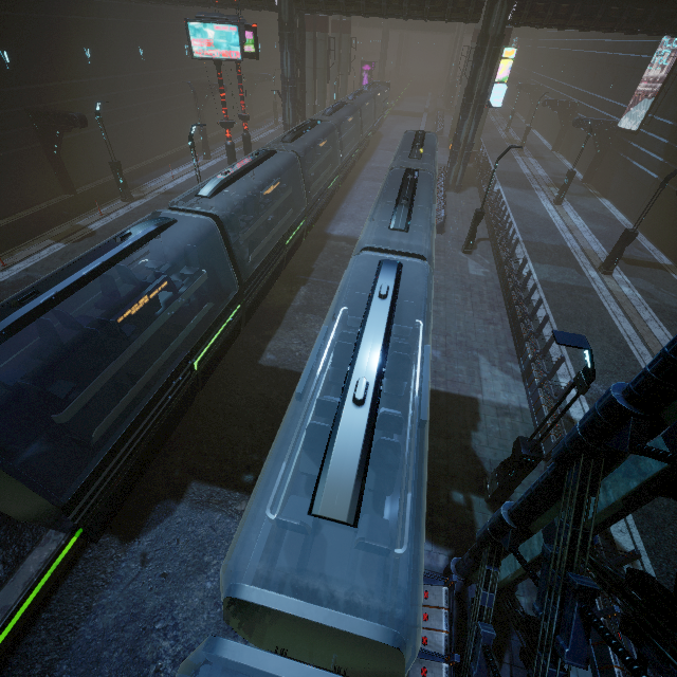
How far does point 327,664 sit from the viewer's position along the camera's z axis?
5.99 m

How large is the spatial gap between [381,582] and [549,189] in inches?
1332

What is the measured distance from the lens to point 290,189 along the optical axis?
16406 mm

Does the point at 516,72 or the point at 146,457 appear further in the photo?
the point at 516,72

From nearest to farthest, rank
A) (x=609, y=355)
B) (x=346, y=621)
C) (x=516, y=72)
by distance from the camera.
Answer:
(x=346, y=621) < (x=609, y=355) < (x=516, y=72)

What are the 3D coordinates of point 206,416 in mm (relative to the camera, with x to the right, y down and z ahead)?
(-4687, 2767, 12047)

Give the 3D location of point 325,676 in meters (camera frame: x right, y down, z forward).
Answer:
(-0.12, 3.16, 3.16)

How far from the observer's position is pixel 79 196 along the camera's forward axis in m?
23.2

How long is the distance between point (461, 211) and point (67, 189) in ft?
90.6

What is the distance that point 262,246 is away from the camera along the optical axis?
47.2ft

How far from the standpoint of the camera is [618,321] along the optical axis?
15719 millimetres

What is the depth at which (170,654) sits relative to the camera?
7.48m

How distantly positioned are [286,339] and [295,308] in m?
2.31

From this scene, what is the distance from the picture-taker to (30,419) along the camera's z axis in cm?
695

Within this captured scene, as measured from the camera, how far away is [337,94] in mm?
41875

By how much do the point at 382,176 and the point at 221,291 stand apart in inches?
1056

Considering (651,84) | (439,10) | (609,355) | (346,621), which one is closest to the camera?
(346,621)

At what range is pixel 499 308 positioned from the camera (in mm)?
15984

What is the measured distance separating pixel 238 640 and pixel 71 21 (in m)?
33.9

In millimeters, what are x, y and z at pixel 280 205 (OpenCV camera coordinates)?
(-3169, -7298, 18609)

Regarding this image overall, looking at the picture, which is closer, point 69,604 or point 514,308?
point 69,604

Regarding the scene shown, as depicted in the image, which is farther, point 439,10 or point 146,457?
point 439,10

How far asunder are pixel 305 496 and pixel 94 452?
5926mm
